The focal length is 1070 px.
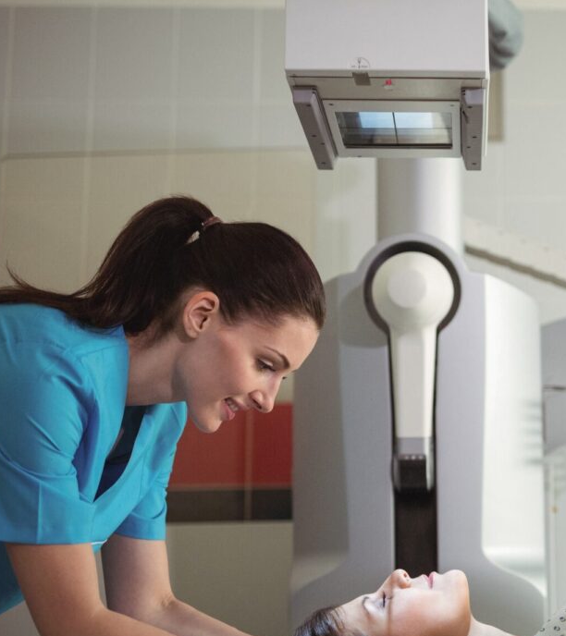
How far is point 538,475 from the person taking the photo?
6.32 feet

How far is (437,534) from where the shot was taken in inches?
69.1

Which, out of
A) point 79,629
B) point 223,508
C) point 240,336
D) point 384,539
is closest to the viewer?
point 79,629

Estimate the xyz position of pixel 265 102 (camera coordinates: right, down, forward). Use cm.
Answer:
(-4, -56, 278)

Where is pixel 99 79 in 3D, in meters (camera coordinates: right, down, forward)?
(-0.48, -0.62, 2.81)

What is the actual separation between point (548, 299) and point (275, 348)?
1473mm

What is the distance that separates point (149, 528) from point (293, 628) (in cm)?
37

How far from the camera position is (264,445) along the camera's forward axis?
258cm

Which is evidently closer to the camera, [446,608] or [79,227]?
[446,608]

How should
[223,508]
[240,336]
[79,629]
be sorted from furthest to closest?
1. [223,508]
2. [240,336]
3. [79,629]

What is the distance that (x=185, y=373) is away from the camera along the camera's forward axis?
1362 mm

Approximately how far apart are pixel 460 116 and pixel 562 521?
1.43 meters

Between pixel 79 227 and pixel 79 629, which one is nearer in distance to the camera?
pixel 79 629

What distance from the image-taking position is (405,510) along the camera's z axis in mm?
1807

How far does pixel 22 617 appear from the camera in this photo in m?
2.25

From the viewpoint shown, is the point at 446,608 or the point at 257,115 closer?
the point at 446,608

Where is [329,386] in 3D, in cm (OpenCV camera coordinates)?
(8, 12, 184)

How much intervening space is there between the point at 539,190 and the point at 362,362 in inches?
43.4

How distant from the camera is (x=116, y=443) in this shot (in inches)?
58.4

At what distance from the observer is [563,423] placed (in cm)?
256

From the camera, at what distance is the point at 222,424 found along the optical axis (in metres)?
2.60

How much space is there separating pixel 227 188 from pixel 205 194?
0.06 metres

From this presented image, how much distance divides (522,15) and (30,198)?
1.36 metres
